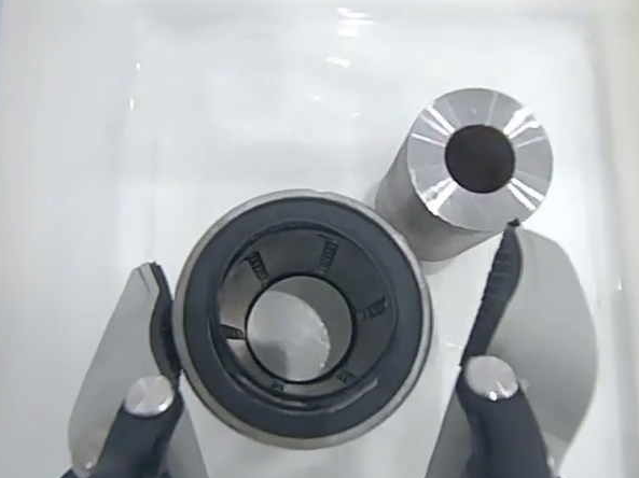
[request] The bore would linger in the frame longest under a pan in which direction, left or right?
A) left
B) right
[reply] B) right
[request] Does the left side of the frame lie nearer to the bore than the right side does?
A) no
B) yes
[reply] A) no
